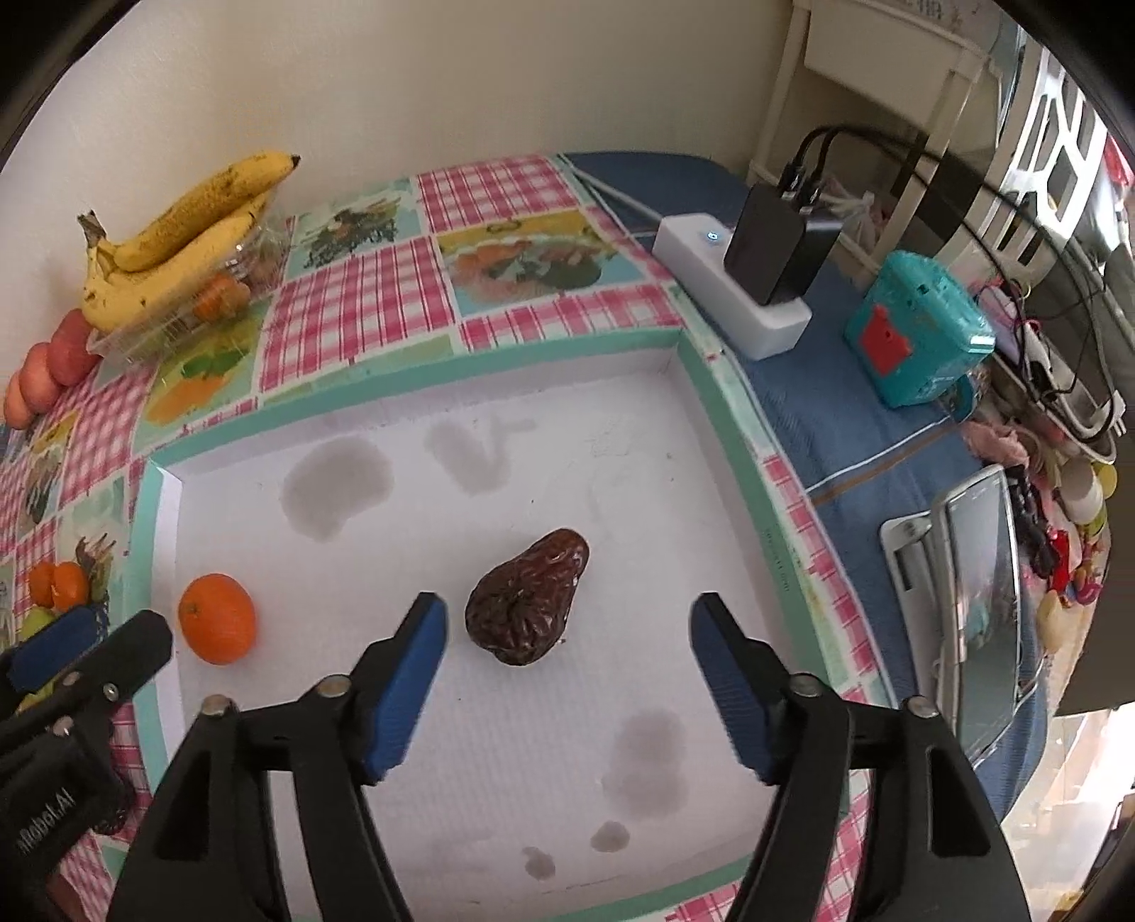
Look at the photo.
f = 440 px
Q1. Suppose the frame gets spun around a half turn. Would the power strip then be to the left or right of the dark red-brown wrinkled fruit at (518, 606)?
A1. Left.

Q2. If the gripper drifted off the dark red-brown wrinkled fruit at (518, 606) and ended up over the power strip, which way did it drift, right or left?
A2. Right.

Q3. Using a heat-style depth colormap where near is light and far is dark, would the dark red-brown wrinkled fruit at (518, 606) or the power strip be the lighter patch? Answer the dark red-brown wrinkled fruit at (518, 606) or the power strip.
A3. The dark red-brown wrinkled fruit.

